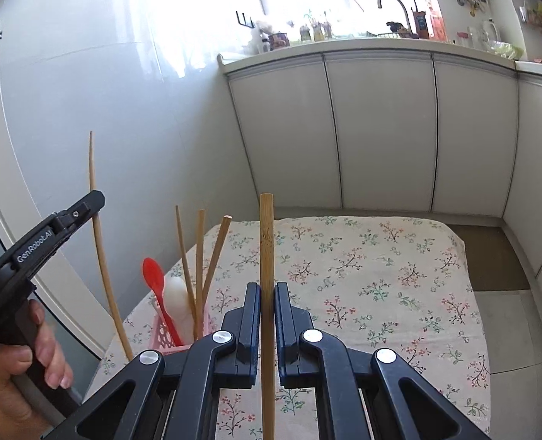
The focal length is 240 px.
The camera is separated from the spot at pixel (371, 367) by 6.0 centimetres.
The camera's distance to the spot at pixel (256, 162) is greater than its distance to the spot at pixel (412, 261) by 66.8 centimetres.
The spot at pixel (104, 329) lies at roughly 32.3 centimetres from the camera.
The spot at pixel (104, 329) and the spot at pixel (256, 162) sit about 89.3 centimetres from each other.
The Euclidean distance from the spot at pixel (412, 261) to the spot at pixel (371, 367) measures 39.8 centimetres.
